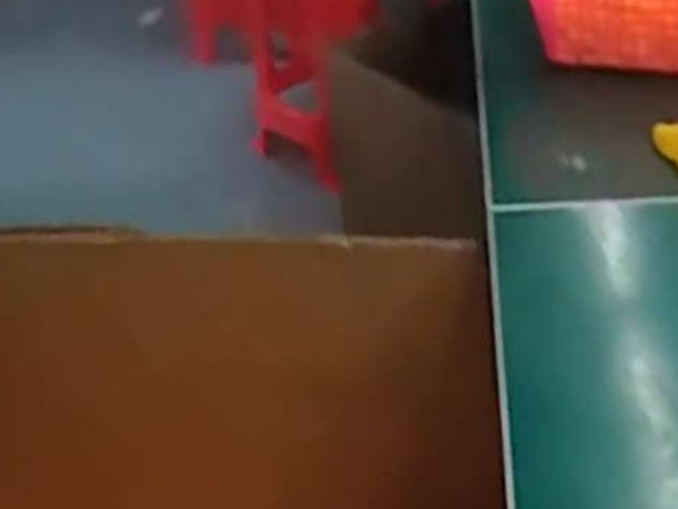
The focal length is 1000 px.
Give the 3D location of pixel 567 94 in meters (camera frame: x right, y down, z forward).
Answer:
(0.197, -0.137, 0.864)

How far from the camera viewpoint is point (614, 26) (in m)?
0.739

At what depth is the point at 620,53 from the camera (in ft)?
2.497

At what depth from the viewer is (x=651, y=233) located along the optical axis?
23.35 inches

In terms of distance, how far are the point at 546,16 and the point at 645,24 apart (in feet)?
0.246

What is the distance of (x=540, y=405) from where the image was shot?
0.499m

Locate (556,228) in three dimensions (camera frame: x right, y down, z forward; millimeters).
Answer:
(134, -16, 615)

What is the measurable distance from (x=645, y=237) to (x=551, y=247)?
5.5 centimetres

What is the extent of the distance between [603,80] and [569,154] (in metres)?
0.068

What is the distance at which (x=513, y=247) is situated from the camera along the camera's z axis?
0.616 metres

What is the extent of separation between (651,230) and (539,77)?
30.9 centimetres

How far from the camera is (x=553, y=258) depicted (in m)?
0.599

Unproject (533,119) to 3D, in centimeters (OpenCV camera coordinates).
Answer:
(17.1, -11.9, 88.2)

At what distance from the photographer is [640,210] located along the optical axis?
606mm

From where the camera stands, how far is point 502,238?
61.8 cm

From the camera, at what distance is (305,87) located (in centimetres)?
233.3

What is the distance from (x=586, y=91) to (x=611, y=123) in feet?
0.114
